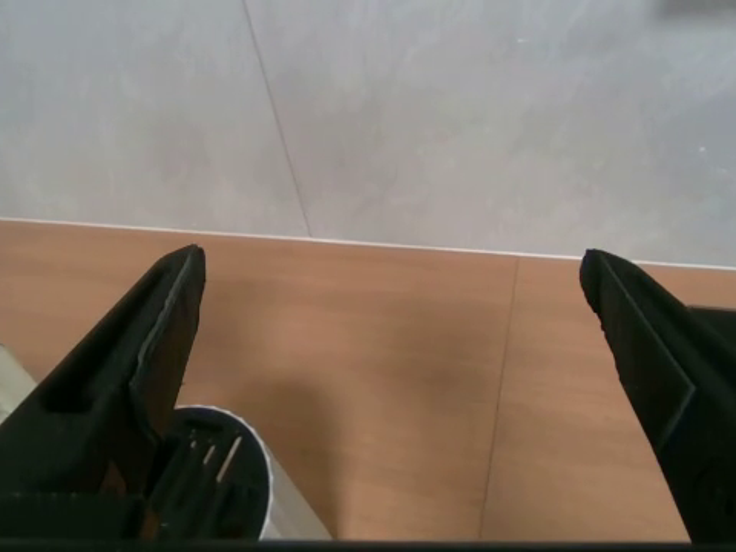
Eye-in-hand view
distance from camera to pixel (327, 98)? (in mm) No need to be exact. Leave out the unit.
606
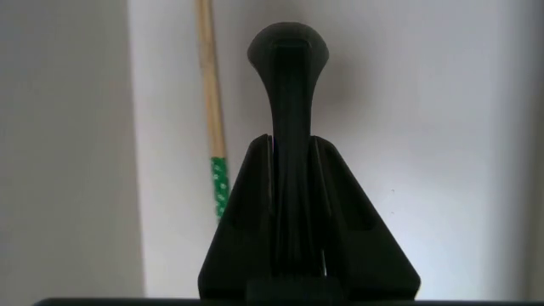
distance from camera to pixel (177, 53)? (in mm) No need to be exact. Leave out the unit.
235
